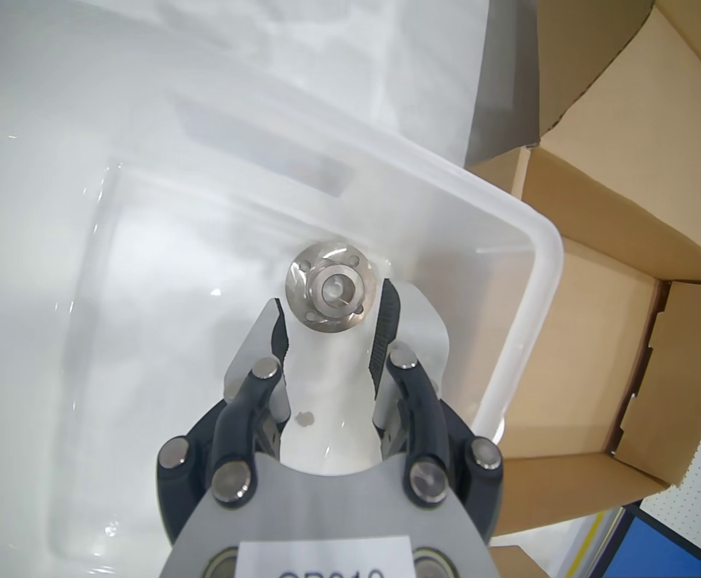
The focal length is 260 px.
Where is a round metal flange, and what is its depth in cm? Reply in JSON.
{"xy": [329, 283], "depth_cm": 15.5}
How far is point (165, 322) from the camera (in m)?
0.155
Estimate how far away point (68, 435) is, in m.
0.150
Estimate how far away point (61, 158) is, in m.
0.130
